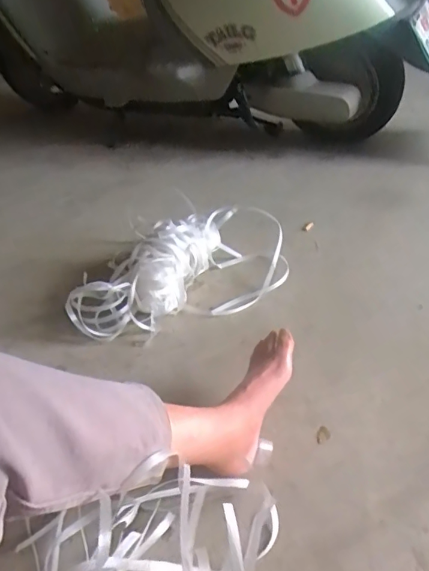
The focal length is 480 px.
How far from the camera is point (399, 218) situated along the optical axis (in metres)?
1.087

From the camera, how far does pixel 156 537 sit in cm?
57.8

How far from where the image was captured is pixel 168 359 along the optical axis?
821 mm

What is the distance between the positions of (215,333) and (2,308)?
572mm

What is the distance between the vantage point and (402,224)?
1072mm

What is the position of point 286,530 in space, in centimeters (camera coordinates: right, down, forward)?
(9.0, 30.5, 59.1)

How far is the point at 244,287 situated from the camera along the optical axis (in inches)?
38.12

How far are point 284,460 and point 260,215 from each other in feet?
2.053

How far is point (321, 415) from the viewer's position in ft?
2.324

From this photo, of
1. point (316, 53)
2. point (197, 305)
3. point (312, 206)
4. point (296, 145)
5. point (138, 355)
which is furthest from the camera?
point (296, 145)

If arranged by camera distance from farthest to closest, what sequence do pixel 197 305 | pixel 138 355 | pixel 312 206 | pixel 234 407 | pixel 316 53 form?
pixel 316 53 → pixel 312 206 → pixel 197 305 → pixel 138 355 → pixel 234 407

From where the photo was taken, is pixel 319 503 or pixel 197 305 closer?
pixel 319 503

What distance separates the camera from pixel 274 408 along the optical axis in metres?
0.712

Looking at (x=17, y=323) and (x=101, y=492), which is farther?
(x=17, y=323)

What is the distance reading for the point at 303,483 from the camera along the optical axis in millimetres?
636

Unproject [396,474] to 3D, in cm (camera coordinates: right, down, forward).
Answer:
(24.3, 25.3, 63.3)

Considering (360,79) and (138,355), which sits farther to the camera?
(360,79)

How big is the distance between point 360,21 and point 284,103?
0.335m

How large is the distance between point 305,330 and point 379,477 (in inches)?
11.45

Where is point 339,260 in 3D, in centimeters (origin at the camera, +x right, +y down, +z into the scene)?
(26.3, -5.3, 100.2)

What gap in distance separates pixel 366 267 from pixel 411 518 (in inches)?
19.95

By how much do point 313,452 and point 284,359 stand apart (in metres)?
0.137

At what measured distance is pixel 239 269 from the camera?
3.336 feet
